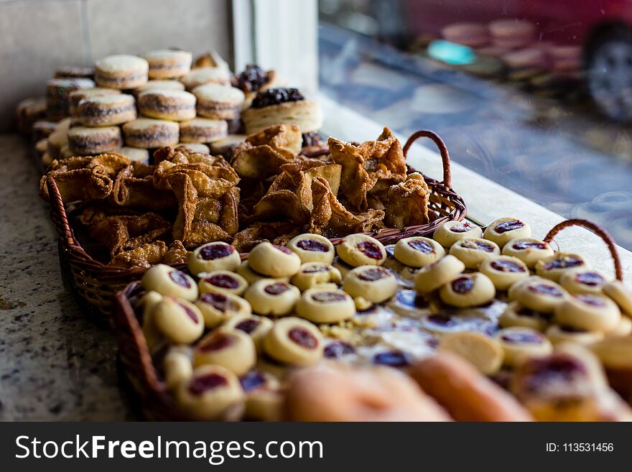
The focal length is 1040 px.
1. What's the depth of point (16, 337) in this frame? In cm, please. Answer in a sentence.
Seen from the camera, point (16, 337) lies at a depth of 84.7 centimetres.
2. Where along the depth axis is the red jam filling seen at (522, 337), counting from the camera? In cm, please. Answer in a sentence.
The distance from the camera to the red jam filling seen at (522, 337) is 69.3 centimetres.
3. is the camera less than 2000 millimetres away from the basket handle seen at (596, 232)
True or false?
True
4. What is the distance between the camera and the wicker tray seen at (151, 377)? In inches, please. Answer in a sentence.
Looking through the camera, the wicker tray seen at (151, 377) is about 26.0 inches away.
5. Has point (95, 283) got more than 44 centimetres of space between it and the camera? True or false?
True
